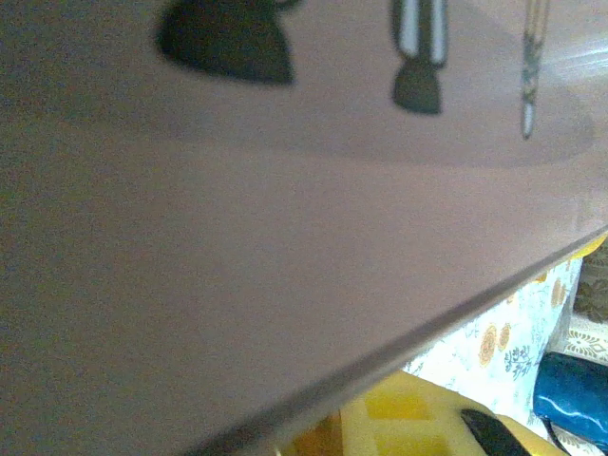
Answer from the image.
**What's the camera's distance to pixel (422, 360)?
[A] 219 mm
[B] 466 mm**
A

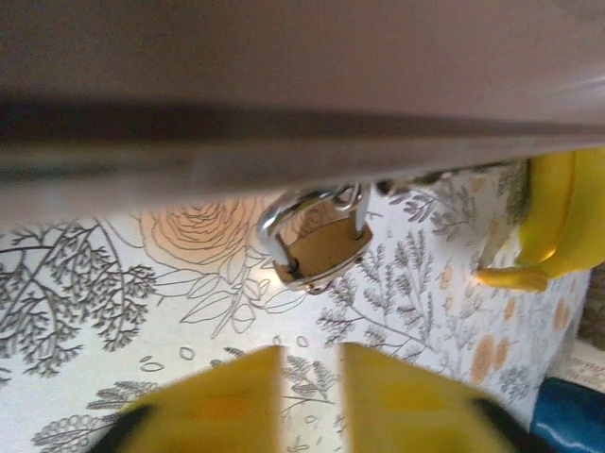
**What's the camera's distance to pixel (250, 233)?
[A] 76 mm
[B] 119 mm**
B

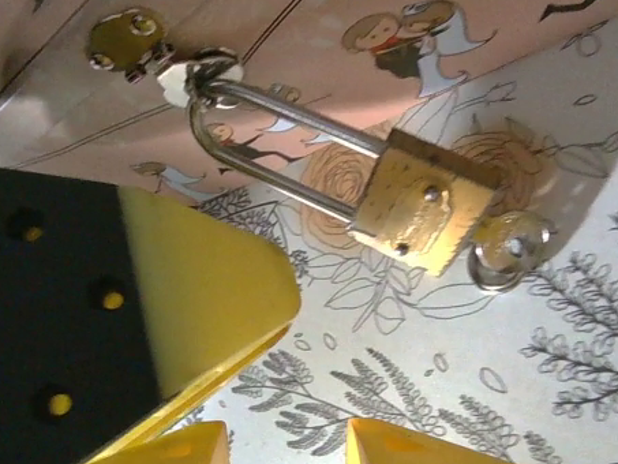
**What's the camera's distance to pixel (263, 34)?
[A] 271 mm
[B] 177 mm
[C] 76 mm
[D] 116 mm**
D

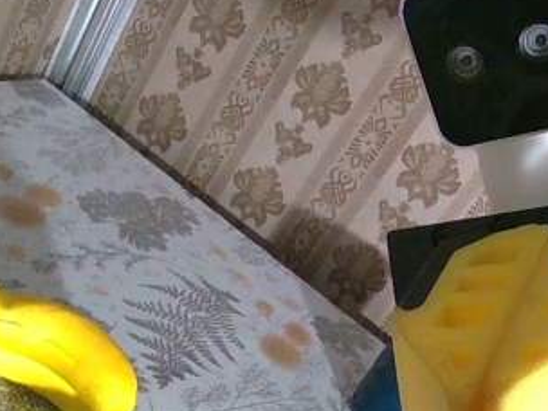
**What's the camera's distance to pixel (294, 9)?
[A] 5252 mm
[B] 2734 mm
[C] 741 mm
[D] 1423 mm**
C

